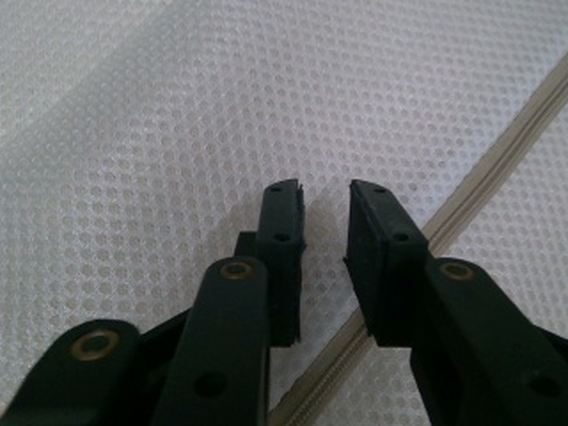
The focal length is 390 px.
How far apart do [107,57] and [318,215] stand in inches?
4.06

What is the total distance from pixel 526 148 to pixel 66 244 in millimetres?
169

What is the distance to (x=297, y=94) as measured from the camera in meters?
0.147

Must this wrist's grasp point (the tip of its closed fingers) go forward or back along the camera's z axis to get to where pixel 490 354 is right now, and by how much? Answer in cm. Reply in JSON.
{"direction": "back", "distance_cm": 5.8}

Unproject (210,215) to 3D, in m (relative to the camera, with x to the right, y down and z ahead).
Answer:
(-0.024, 0.001, 0.126)

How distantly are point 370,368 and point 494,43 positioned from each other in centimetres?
14.0

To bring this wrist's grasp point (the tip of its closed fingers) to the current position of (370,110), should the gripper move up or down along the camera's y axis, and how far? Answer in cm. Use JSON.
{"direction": "up", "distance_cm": 4.1}

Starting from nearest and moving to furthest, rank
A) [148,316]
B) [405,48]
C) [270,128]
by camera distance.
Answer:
[148,316], [270,128], [405,48]

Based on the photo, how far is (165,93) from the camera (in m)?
0.138

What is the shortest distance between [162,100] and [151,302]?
7.0 centimetres

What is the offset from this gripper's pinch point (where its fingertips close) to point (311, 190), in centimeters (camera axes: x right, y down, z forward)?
(-0.4, -1.0, 2.4)

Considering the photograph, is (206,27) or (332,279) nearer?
(332,279)

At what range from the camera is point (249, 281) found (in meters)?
0.071

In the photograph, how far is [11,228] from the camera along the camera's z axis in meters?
0.116

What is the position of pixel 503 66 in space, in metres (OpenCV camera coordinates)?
(0.091, -0.061, 0.156)

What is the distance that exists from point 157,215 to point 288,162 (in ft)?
0.156

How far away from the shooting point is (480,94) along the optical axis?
154 mm

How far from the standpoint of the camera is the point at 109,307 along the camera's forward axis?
4.47 inches

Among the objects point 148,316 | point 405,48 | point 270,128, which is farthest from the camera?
point 405,48

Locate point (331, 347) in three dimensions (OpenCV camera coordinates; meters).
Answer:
(0.014, 0.040, 0.115)

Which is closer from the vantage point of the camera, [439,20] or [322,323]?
[322,323]

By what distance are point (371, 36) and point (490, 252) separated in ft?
0.317

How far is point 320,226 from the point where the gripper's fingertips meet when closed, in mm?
21

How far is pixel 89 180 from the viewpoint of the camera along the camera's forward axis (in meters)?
0.119

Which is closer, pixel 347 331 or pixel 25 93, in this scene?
pixel 347 331

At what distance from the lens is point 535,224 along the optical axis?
0.462ft

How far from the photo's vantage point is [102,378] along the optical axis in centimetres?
5.4
